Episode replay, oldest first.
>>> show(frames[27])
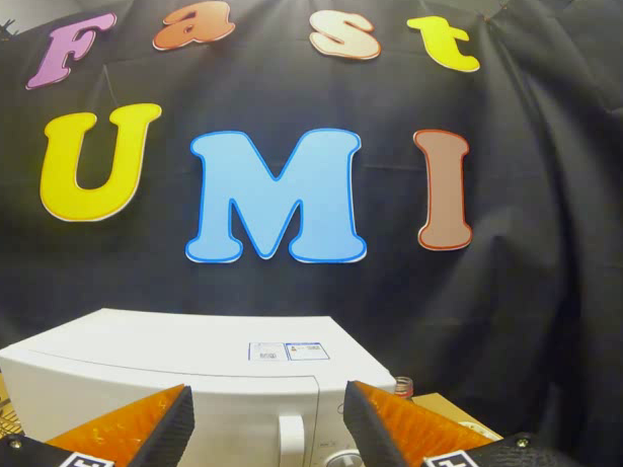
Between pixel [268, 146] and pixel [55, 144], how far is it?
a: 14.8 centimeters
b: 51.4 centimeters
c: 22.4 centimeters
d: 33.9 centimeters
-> b
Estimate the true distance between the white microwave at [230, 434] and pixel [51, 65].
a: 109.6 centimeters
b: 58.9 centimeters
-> a
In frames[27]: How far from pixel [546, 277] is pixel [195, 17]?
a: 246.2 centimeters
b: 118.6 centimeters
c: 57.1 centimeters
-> b
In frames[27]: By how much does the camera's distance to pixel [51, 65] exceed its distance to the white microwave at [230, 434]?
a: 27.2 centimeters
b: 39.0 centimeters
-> b
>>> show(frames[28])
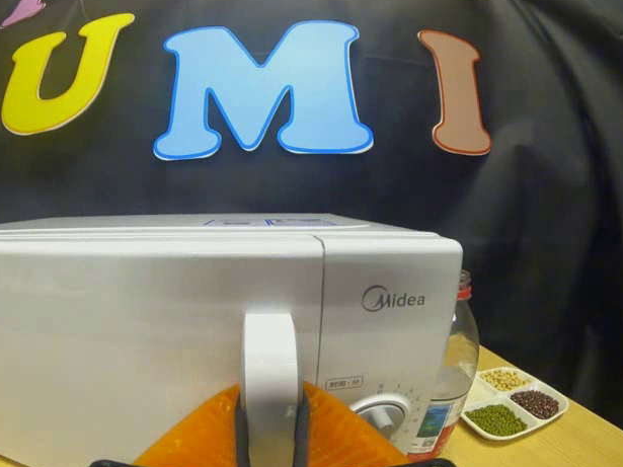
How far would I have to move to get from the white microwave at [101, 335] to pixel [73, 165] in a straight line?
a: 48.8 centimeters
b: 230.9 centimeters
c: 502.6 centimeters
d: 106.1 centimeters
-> a
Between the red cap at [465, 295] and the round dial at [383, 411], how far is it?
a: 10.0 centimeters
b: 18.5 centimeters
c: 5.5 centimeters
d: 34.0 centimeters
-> a
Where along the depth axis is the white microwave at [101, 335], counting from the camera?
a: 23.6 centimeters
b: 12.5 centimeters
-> b
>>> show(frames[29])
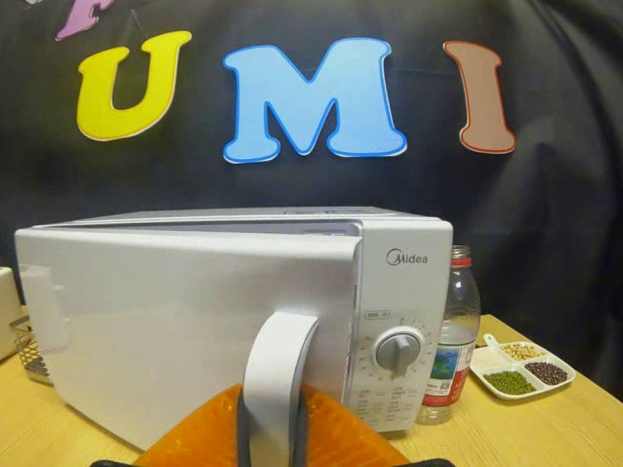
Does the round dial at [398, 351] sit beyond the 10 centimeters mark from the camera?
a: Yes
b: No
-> a
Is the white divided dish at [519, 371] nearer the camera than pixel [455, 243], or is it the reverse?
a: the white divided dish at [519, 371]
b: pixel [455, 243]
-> a
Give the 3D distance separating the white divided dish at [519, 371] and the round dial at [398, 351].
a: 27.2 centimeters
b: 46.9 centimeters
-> a
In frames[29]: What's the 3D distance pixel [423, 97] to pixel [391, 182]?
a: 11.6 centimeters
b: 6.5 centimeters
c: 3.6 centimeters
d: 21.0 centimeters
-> d
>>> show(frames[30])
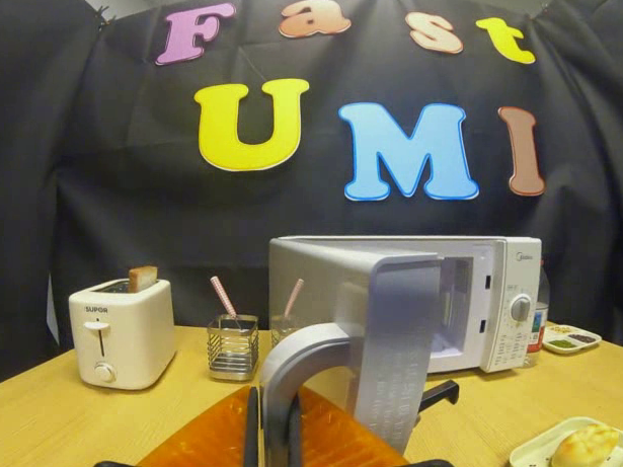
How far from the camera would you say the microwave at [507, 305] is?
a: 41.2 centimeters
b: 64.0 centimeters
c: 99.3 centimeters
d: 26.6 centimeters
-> a
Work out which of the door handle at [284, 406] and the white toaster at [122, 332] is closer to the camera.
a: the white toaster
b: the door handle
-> b
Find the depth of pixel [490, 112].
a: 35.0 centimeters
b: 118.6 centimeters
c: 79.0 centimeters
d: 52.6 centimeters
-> c
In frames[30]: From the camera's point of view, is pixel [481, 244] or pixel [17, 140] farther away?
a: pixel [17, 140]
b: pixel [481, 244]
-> a
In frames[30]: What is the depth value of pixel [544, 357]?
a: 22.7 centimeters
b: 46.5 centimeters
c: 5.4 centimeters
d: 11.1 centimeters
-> b
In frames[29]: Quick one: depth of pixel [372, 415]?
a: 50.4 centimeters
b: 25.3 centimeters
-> b
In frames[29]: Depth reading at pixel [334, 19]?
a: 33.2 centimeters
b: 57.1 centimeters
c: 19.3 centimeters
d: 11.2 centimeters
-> b
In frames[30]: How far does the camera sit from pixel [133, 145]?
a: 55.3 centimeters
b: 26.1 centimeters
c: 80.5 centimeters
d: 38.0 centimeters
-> c
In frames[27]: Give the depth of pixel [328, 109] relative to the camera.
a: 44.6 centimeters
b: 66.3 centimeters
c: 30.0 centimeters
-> b
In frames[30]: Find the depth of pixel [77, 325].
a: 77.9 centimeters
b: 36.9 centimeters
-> b
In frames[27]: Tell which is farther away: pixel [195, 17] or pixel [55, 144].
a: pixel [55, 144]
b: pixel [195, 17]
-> b
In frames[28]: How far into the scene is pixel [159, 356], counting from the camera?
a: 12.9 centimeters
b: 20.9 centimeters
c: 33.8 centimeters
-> a
